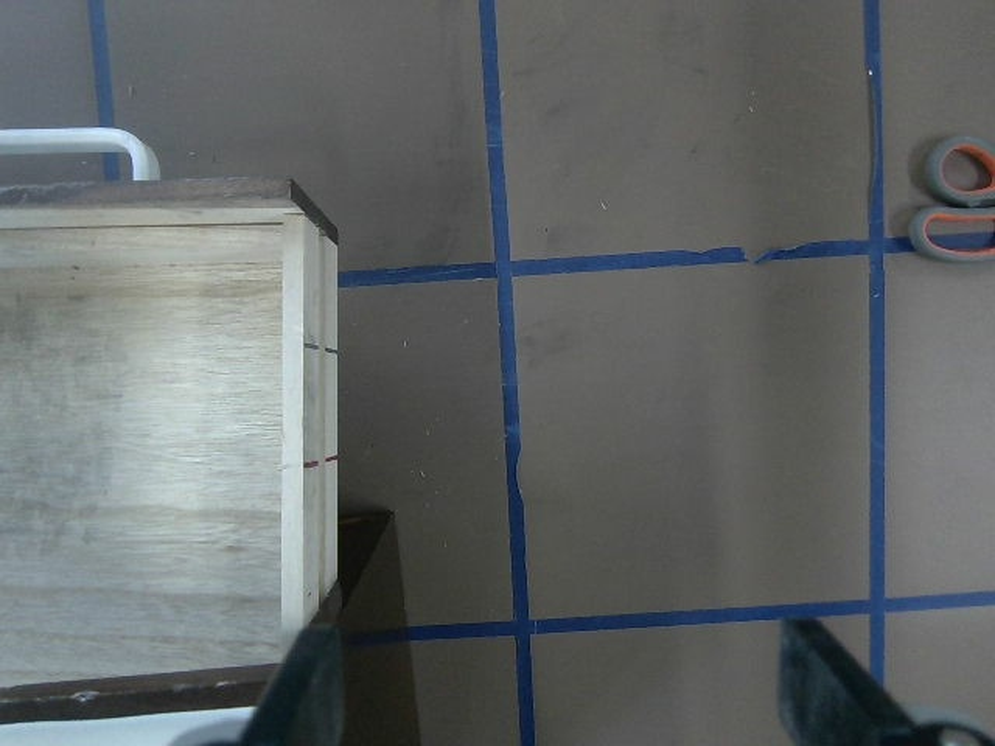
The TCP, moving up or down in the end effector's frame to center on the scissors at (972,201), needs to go 13.5 centimetres up.
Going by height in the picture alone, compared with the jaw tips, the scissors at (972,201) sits higher.
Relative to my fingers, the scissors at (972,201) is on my right.
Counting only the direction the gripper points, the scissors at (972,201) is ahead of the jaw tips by 30.4 centimetres.
